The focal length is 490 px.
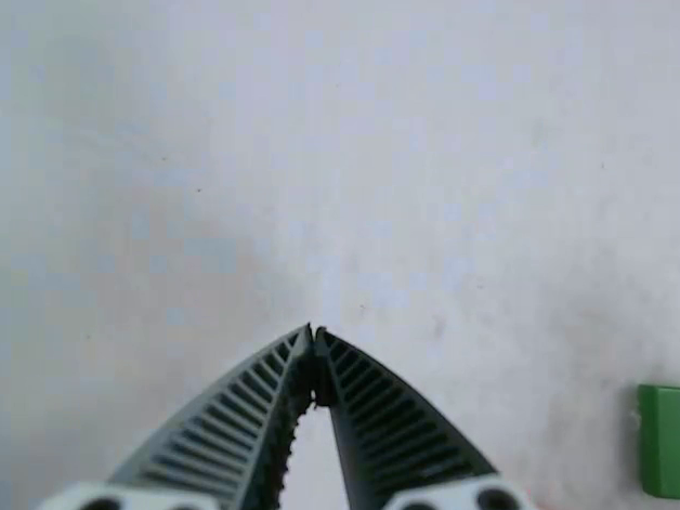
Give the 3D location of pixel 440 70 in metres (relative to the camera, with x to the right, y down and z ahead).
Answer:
(0.037, -0.068, 0.183)

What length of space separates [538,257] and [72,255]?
0.161m

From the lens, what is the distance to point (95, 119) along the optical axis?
0.179 m

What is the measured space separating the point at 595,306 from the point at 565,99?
7.6cm

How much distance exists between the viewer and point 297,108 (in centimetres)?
18.0

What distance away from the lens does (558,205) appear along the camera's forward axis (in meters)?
0.173

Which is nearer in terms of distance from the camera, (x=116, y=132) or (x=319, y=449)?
(x=319, y=449)

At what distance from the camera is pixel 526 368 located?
16.2 cm

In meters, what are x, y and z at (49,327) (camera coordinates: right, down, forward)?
(-0.097, 0.024, 0.165)

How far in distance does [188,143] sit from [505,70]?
11.9 cm

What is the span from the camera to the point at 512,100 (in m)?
0.181

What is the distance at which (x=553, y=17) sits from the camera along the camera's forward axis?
0.187m

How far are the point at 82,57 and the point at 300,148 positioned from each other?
0.294 feet

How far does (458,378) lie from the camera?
0.529 ft

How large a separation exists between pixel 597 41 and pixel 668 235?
77 mm

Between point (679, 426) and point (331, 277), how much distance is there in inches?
4.73

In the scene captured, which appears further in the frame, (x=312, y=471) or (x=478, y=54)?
(x=478, y=54)

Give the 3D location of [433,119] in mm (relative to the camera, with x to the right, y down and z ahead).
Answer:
(34, -49, 179)

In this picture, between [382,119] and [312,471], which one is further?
[382,119]

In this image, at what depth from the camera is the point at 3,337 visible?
0.164m

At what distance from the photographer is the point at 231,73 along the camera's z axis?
0.183m
